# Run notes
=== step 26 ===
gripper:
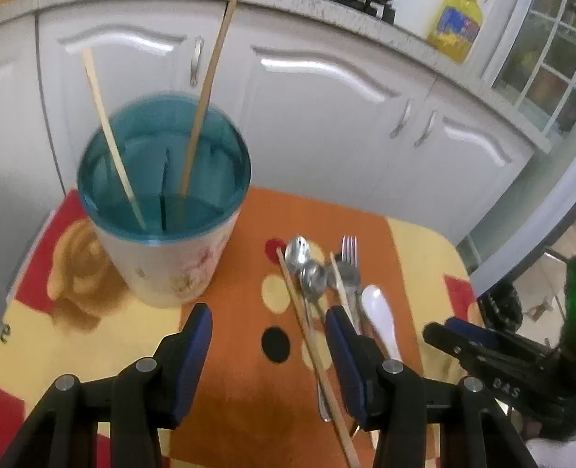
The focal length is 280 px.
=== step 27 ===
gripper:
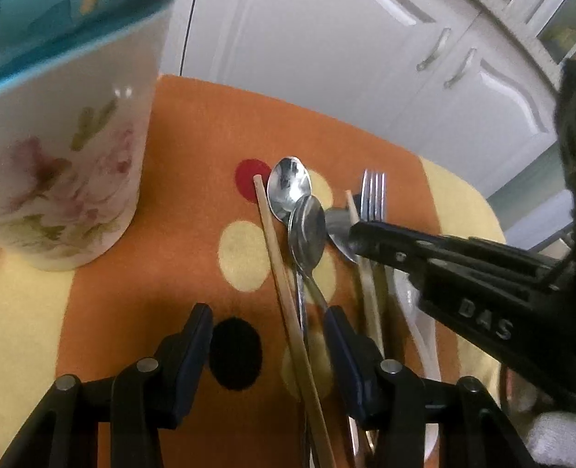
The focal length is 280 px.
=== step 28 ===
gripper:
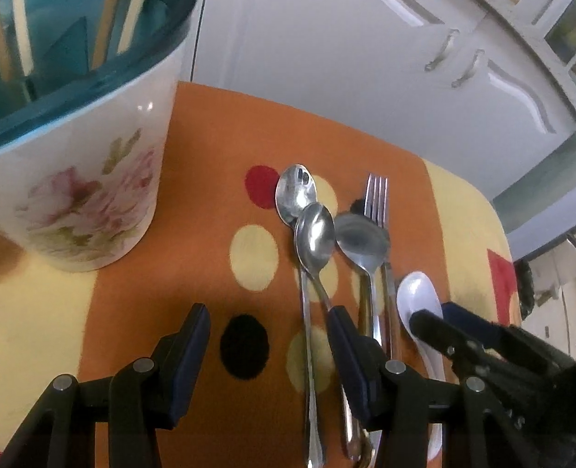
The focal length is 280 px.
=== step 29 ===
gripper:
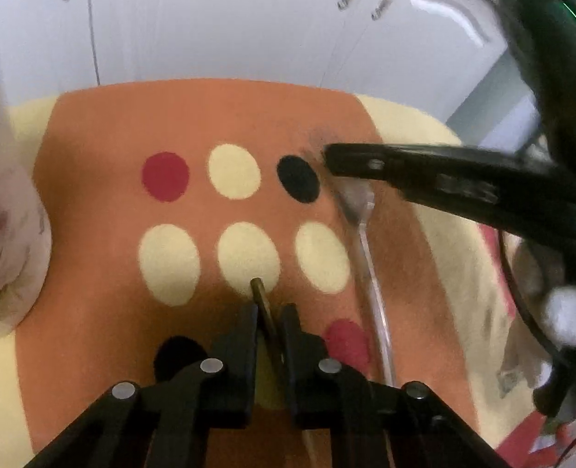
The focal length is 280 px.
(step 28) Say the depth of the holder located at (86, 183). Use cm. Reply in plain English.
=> It's roughly 6.9 centimetres from the lens.
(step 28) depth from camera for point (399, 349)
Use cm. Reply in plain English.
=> Somewhere near 16.9 centimetres.
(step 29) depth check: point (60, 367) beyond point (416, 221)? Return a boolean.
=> False
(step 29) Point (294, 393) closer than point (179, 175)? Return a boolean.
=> True
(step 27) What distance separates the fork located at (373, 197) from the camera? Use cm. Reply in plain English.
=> It's roughly 20.4 centimetres from the lens.
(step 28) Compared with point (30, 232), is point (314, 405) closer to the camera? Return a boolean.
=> False
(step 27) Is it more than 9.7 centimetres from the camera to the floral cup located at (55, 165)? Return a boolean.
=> False
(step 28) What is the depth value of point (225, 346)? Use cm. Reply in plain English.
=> Estimated at 14.0 centimetres.
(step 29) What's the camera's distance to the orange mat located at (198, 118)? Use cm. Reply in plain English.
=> Maybe 17.7 centimetres.
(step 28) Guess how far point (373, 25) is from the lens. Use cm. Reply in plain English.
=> Maybe 37.1 centimetres.
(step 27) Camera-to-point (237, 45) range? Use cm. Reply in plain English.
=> Maybe 42.1 centimetres.
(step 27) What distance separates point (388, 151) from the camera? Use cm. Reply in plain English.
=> Point (388, 151) sits about 25.9 centimetres away.
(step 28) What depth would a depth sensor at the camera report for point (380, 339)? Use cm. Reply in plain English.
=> It's 16.3 centimetres away.
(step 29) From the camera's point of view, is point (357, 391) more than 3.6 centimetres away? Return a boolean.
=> True
